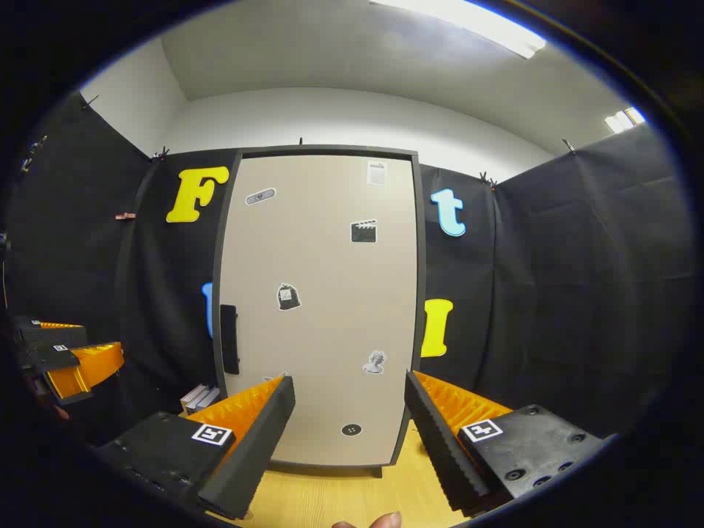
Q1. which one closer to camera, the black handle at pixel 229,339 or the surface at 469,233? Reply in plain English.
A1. Out of the black handle at pixel 229,339 and the surface at 469,233, closest to the camera is the black handle at pixel 229,339.

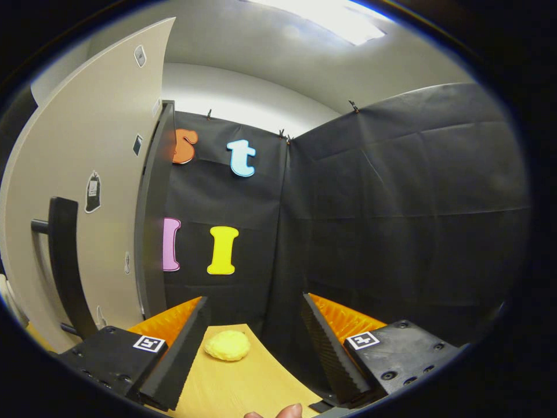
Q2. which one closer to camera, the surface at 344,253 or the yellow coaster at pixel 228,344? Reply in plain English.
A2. Out of the surface at 344,253 and the yellow coaster at pixel 228,344, closest to the camera is the yellow coaster at pixel 228,344.

